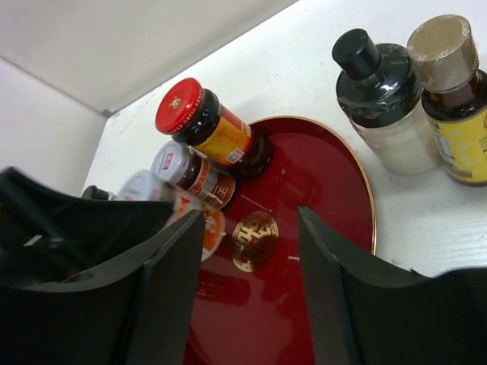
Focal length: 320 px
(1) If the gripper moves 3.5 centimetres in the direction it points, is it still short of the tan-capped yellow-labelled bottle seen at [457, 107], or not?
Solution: Yes.
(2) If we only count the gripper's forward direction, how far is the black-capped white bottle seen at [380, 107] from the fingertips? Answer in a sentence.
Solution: In the pointing direction, the distance still to close between the jaws and the black-capped white bottle seen at [380, 107] is 8.8 centimetres.
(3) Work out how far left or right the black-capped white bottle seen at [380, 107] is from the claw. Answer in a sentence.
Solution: The left-right offset of the black-capped white bottle seen at [380, 107] with respect to the end effector is 8.6 centimetres right.
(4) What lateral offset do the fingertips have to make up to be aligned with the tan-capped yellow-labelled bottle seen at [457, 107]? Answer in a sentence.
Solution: In the left-right direction, the tan-capped yellow-labelled bottle seen at [457, 107] is displaced from the claw by 11.7 centimetres right.
